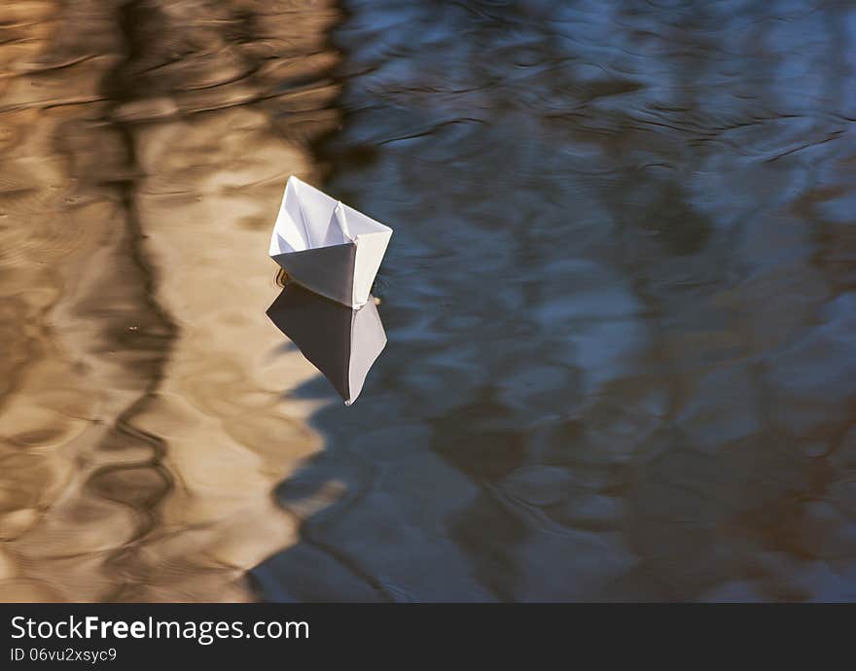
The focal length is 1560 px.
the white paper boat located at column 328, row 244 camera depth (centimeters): 193
